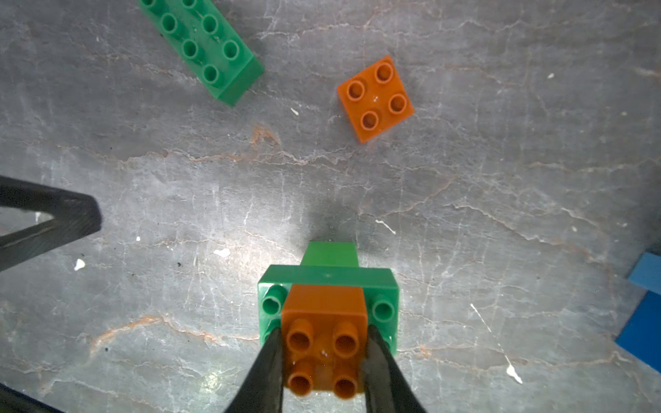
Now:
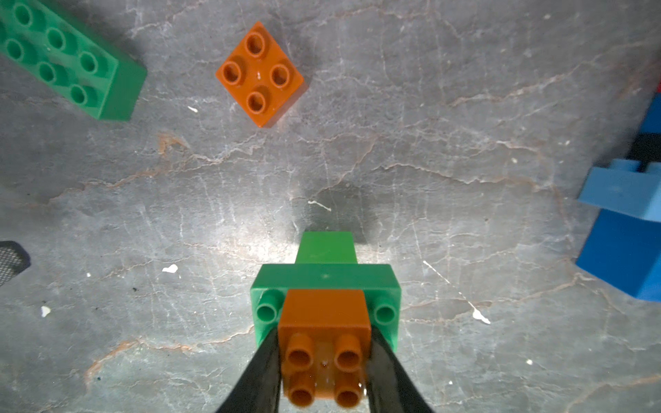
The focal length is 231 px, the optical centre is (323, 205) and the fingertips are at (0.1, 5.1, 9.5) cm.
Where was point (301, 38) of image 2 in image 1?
[409, 77]
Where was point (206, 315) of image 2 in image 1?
[241, 308]
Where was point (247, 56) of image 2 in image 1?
[372, 80]
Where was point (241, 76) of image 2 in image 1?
[363, 95]
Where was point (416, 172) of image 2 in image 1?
[483, 218]
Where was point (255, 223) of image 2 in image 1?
[319, 228]
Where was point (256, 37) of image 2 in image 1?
[386, 67]
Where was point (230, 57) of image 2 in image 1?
[356, 77]
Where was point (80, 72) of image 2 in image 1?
[218, 56]
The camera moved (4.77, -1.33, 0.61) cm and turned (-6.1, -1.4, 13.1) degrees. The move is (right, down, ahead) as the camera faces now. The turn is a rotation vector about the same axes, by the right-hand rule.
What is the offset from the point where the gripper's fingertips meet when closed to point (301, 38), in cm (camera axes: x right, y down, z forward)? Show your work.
Match in image 1: (409, 77)
Lens distortion: small
Corrected for the turn = (409, 77) rotated by (6.1, 1.4, -13.1) degrees = (385, 23)
Shift in x = 385 - 301 = 84 px
Pixels from centre = 385 - 323 = 62 px
Depth = (focal length · move right - pixels from centre · move ahead) / shift = (231 · 4.77 - 62 · 0.61) / 84 = (1101.87 - 37.82) / 84 = 1064.05 / 84 = 12.7 cm
Right of the camera ≈ -1.2 cm
Down from the camera ≈ -8.6 cm
Offset = (right, down, depth) - fingertips = (-1.2, -8.6, 12.7) - (0.1, 5.1, 9.5) = (-1.3, -13.7, 3.2) cm
Between the fingers? no
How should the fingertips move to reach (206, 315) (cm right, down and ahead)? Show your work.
Match in image 1: (241, 308)
Lens distortion: small
Corrected for the turn = (241, 308) rotated by (6.1, 1.4, -13.1) degrees = (272, 294)
Shift in x = 272 - 206 = 66 px
Pixels from centre = 272 - 323 = -51 px
Depth = (focal length · move right - pixels from centre · move ahead) / shift = (231 · 4.77 - (-51) · 0.61) / 66 = (1101.87 - (-31.11)) / 66 = 1132.98 / 66 = 17.2 cm
Right of the camera ≈ -8.8 cm
Down from the camera ≈ 7.6 cm
Offset = (right, down, depth) - fingertips = (-8.8, 7.6, 17.2) - (0.1, 5.1, 9.5) = (-8.9, 2.5, 7.7) cm
Between the fingers? no
